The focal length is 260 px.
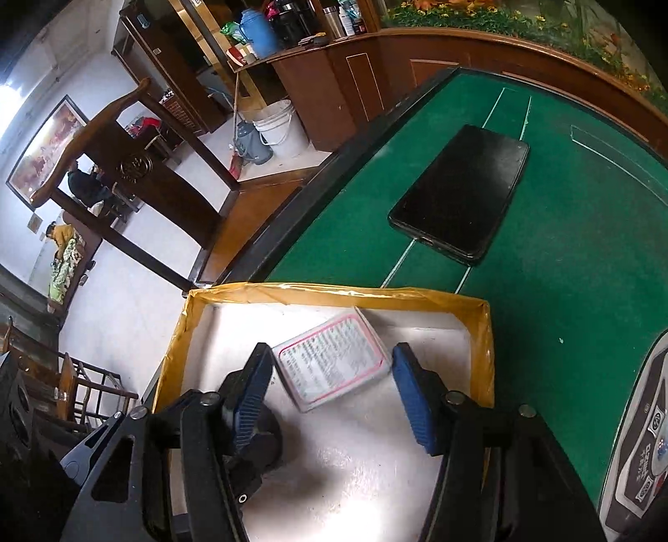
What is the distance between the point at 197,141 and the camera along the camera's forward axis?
593mm

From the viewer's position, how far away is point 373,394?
5.13 inches

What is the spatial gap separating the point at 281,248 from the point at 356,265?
65 millimetres

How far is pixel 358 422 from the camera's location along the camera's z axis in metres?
0.126

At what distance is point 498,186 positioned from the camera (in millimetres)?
160

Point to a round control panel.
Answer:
[643,450]

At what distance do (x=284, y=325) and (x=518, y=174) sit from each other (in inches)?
8.59

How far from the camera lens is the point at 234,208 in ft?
2.341

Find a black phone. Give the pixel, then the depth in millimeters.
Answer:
[459,194], 168 millimeters

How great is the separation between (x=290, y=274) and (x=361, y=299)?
9.1cm

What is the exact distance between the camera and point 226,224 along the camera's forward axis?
692 mm

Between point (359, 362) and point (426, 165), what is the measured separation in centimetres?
18.2

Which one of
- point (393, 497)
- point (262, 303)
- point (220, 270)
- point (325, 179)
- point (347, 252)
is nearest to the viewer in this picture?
point (393, 497)

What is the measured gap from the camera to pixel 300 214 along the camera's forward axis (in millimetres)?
211

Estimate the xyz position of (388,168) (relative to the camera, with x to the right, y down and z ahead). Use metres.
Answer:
(0.051, -0.103, 0.215)

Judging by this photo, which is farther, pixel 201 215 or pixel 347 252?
pixel 201 215

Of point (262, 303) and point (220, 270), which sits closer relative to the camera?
point (262, 303)

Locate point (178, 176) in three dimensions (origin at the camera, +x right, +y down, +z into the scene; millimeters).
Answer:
(-406, -276, 550)

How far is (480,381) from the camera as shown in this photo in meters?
0.089
